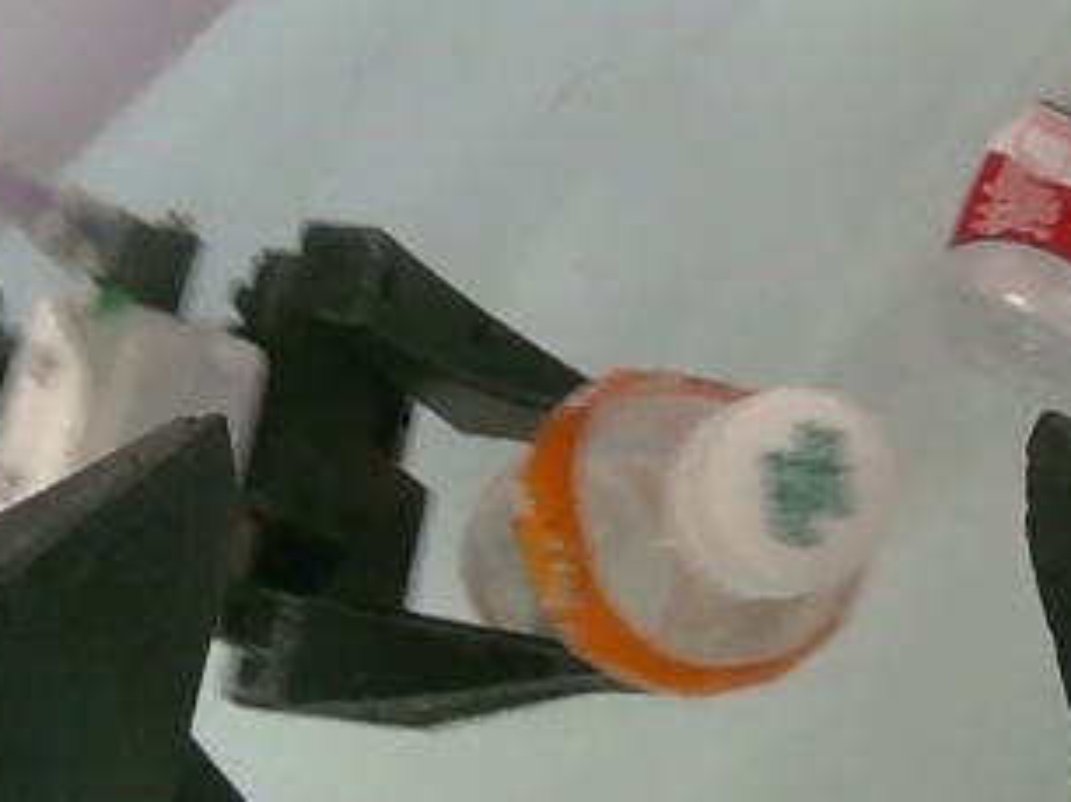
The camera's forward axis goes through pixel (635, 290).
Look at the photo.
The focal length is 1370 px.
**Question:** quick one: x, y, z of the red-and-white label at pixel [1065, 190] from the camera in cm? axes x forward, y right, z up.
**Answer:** [47.3, 14.9, 3.4]

